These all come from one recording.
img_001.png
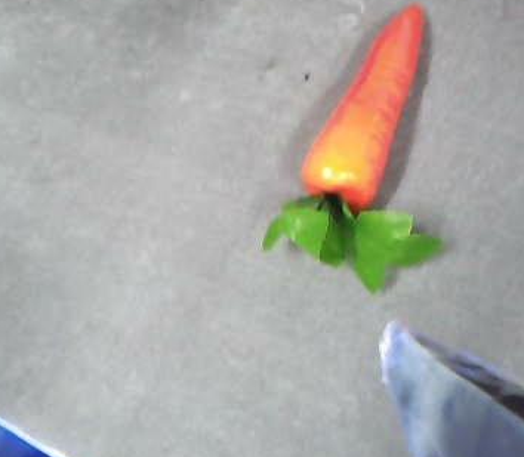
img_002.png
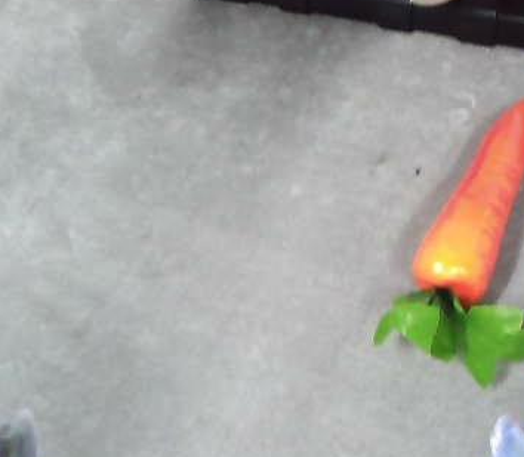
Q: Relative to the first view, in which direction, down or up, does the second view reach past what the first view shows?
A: up
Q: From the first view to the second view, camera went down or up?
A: up
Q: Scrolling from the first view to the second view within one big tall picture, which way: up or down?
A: up
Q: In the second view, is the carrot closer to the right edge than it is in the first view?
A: yes
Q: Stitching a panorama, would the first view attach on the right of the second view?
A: yes
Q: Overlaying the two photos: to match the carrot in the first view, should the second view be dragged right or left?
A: left
